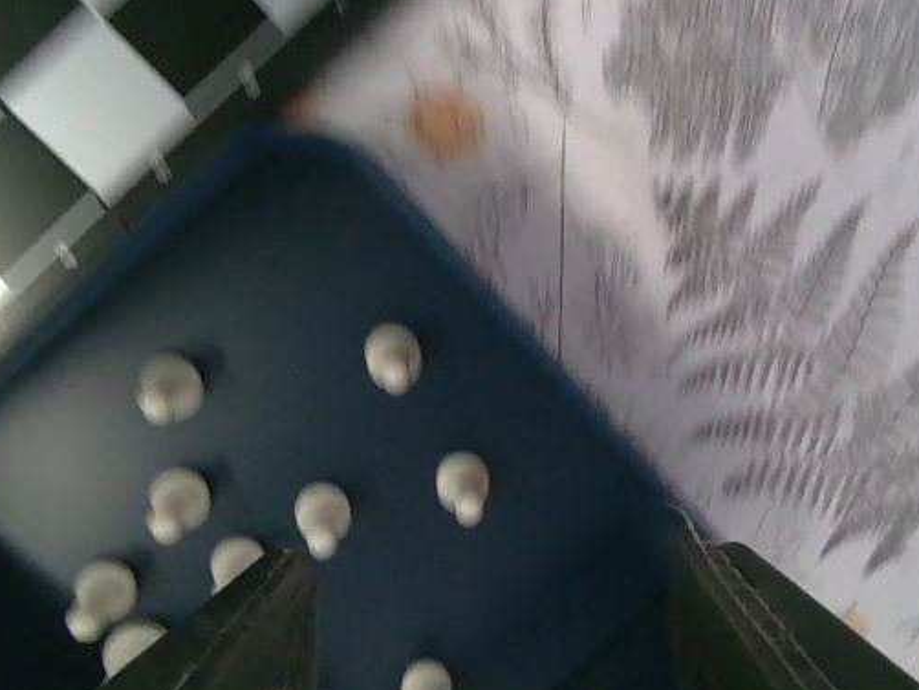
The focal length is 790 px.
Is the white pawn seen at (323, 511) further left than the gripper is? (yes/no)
yes
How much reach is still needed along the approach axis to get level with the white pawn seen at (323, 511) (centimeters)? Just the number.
11.1
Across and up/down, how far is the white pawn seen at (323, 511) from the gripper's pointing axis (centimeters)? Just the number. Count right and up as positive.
[-5.6, -8.1]
